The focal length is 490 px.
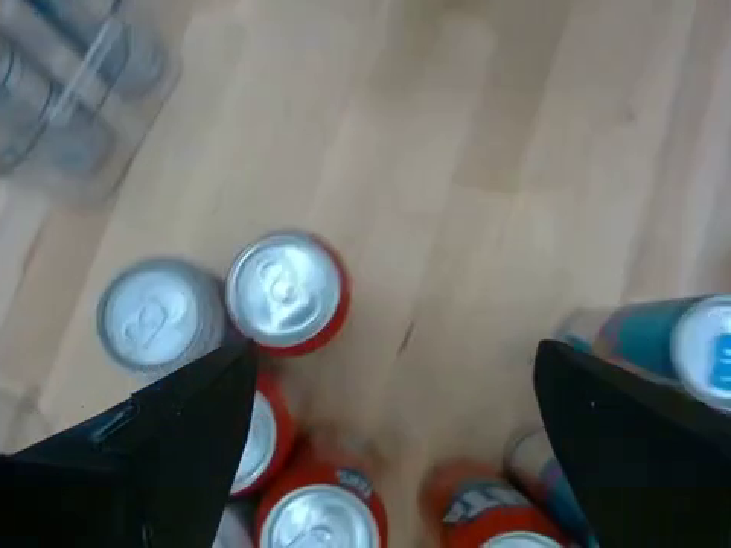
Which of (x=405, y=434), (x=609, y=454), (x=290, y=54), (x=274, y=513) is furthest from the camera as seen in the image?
(x=290, y=54)

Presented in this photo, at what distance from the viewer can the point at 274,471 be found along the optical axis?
0.231 meters

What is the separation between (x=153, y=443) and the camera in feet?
0.206

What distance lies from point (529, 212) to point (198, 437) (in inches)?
13.14

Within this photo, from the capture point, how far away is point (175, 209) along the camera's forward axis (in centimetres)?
35.9

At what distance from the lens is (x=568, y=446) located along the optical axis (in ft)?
0.304

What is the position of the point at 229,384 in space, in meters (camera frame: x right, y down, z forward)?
(-0.025, 0.020, 0.088)

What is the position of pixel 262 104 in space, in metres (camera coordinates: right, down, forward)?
(-0.079, -0.129, 0.372)

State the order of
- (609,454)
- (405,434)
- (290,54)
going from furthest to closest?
1. (290,54)
2. (405,434)
3. (609,454)

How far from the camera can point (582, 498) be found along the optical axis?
8.9 centimetres

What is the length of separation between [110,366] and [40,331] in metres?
0.060

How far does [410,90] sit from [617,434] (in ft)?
1.116

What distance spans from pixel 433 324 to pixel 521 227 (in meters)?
0.097

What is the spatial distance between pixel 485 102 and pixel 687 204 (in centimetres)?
16.5

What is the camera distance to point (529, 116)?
0.378 m

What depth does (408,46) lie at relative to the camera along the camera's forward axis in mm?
381

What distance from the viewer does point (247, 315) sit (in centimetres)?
23.2

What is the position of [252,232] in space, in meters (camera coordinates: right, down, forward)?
(-0.084, -0.031, 0.359)

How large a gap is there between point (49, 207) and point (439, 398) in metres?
0.320

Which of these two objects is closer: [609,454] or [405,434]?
[609,454]

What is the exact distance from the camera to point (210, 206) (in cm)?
36.1

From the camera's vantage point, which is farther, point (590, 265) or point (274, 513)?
point (590, 265)

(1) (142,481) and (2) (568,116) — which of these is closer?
(1) (142,481)
